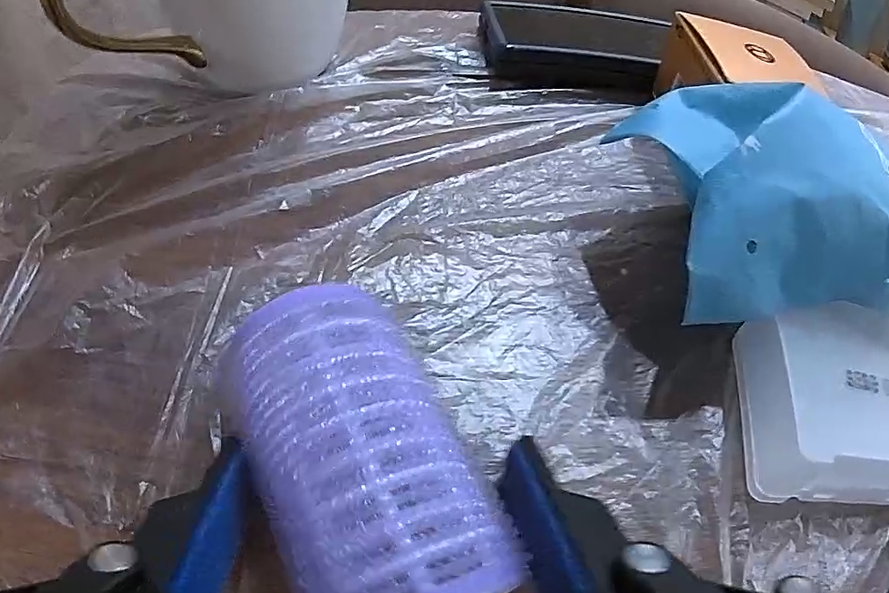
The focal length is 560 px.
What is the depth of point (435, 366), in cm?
13.9
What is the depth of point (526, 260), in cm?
15.9
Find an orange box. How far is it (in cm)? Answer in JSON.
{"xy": [735, 59], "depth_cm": 15.4}
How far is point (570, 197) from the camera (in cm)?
17.6
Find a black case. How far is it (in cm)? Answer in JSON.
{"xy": [572, 36], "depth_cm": 21.9}
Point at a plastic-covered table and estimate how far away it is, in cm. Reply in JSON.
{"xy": [91, 308], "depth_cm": 15.3}
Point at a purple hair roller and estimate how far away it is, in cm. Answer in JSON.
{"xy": [372, 462], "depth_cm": 9.7}
